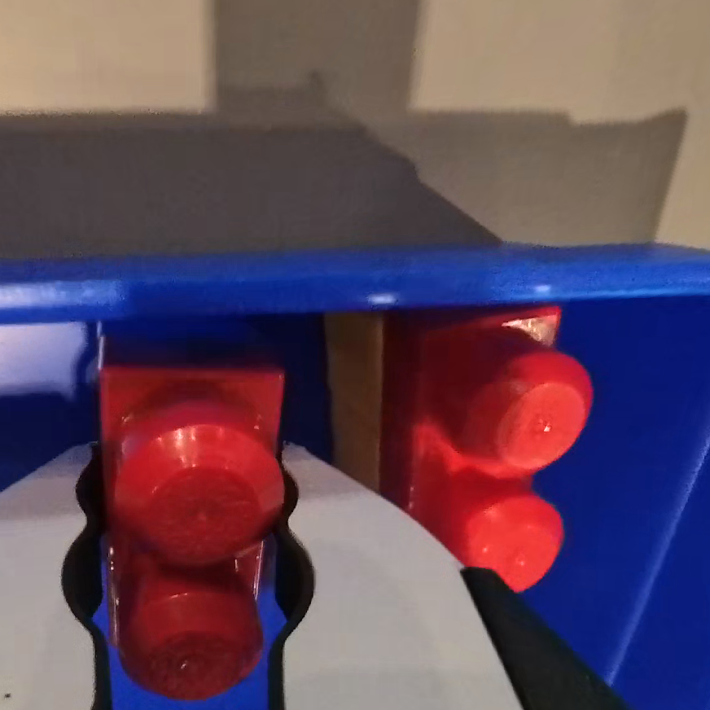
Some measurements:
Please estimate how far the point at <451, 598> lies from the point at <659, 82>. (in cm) 17.8
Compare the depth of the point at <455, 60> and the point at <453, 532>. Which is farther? point at <455, 60>
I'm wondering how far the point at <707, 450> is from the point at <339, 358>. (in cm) 8.6
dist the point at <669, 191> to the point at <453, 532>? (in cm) 13.4
